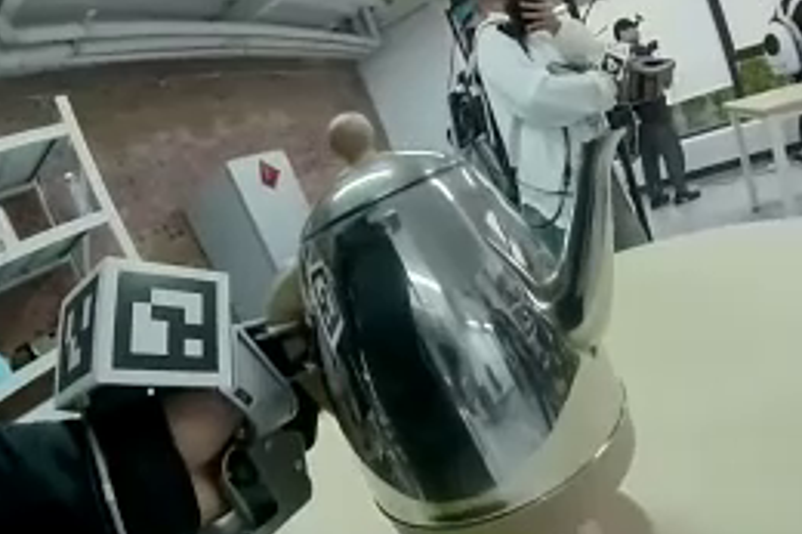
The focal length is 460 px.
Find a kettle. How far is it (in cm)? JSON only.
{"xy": [476, 396], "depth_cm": 19.5}
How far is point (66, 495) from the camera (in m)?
0.19
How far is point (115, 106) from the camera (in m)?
2.40
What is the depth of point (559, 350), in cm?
20.9
